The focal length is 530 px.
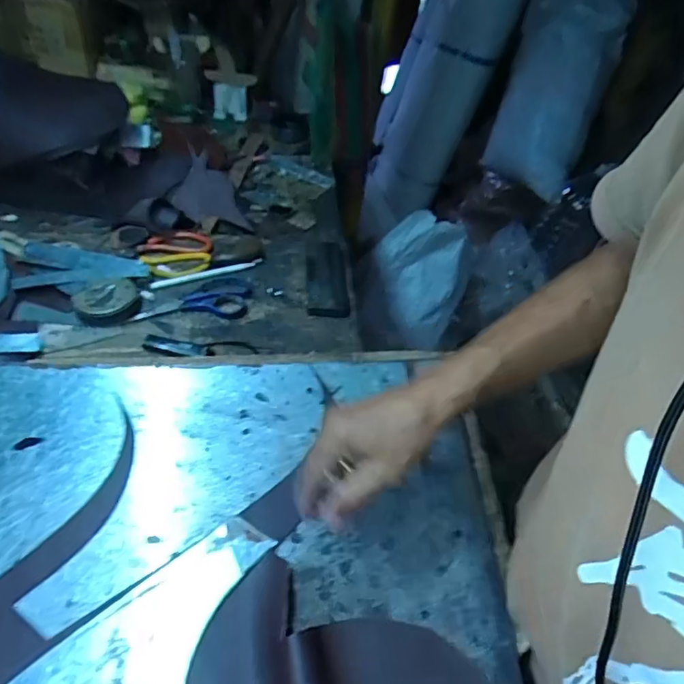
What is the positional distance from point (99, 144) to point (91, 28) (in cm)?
39.2

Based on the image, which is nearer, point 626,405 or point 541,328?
point 626,405

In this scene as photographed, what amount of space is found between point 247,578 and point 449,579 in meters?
0.17

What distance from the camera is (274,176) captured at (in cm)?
95.6

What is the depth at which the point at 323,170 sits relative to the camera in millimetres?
966

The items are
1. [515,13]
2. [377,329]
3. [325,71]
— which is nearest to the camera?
[325,71]

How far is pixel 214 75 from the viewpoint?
39.87 inches

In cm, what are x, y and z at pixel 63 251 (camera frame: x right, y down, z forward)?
(-38.8, -12.6, 73.2)

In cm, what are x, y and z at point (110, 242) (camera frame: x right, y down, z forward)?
(-33.1, -14.2, 75.2)

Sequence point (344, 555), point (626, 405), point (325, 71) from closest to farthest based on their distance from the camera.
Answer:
point (626, 405) < point (344, 555) < point (325, 71)

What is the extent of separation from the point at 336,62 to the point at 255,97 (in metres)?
0.20

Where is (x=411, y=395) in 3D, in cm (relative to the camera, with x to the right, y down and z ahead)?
(5.4, 4.1, 40.5)

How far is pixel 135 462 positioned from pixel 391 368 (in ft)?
0.94

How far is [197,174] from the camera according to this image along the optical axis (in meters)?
0.86

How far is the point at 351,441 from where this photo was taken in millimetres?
394

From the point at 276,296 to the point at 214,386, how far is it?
18.8 cm

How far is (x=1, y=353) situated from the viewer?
1.947ft

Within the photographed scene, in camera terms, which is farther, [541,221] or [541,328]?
[541,221]

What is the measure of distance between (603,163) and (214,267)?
139.0cm

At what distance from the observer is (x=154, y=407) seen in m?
0.56

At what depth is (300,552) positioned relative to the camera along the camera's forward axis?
47.0cm

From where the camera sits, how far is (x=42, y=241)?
0.75m

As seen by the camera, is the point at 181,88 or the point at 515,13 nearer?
the point at 181,88
